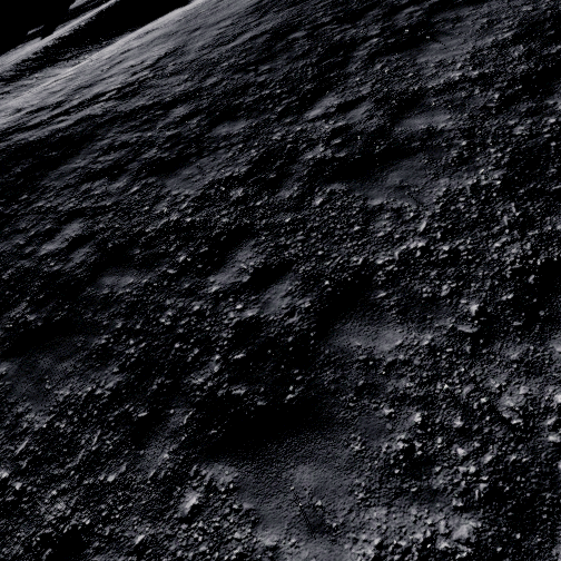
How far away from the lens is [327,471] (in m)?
3.48

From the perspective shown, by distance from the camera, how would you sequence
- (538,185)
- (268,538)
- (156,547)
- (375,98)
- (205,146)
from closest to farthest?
(268,538) < (156,547) < (538,185) < (375,98) < (205,146)

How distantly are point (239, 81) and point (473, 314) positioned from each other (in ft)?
27.1

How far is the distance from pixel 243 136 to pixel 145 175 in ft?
7.46

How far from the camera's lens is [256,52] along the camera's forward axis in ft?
31.9

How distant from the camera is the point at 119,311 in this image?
551 centimetres

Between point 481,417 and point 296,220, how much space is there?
3.42m

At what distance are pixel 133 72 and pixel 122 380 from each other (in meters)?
12.0

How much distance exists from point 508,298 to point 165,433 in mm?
4069

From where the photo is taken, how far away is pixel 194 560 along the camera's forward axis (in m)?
3.48

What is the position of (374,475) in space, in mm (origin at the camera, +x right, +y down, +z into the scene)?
(855, 1744, 3324)

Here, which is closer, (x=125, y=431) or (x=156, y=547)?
(x=156, y=547)

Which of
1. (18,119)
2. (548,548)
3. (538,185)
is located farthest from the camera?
(18,119)

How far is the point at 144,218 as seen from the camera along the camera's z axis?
668 centimetres

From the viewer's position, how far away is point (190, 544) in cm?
356

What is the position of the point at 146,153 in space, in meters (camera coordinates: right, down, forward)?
(-3.11, -2.99, 8.23)

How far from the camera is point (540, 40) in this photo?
19.8 ft

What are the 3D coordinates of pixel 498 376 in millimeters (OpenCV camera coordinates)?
(2077, 906, 3385)

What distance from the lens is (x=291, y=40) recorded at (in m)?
9.49

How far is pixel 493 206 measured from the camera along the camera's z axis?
174 inches

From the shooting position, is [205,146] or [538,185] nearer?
[538,185]

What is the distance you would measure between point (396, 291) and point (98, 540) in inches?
160

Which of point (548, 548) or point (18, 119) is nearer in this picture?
point (548, 548)
